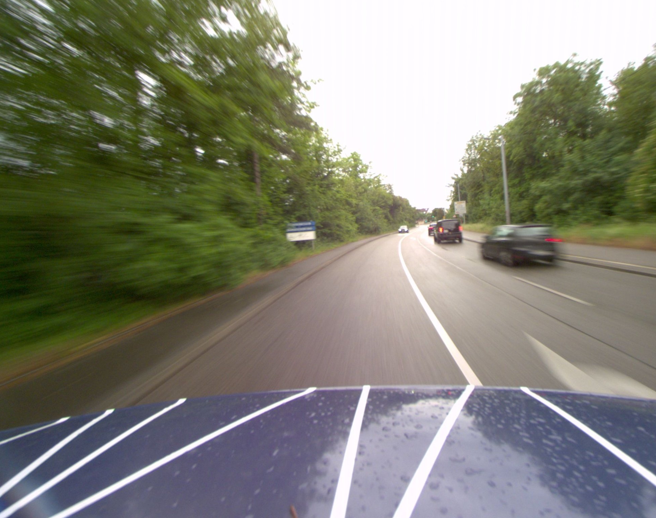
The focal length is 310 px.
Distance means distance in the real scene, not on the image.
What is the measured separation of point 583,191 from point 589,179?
50.6 inches

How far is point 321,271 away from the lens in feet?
39.1

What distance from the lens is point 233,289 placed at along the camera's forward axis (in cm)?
807

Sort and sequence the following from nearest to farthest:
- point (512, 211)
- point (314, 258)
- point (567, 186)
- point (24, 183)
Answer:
1. point (24, 183)
2. point (314, 258)
3. point (567, 186)
4. point (512, 211)

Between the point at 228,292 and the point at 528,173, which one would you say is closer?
the point at 228,292

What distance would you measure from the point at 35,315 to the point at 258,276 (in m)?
5.50

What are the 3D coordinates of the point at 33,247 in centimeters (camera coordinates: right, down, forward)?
(-422, -20, 507)

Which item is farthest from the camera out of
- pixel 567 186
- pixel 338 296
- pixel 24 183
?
pixel 567 186

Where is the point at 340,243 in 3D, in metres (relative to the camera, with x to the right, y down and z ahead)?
(1.22, -1.38, 26.70)

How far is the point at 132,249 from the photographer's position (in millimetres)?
5741

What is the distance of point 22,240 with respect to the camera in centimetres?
510

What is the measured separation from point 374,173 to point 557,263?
54377 mm

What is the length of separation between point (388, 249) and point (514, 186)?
64.3 ft

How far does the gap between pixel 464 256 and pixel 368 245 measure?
11228mm

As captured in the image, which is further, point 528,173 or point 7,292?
point 528,173

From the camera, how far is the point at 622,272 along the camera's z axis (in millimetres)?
7950

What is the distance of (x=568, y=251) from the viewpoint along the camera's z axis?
8182mm

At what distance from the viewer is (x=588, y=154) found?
65.3 ft

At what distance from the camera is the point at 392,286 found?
28.6ft

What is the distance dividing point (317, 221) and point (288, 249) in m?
10.2

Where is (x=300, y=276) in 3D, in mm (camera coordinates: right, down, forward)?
(-874, 563, 10671)

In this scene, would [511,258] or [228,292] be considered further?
[511,258]

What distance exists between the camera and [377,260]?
51.0 feet
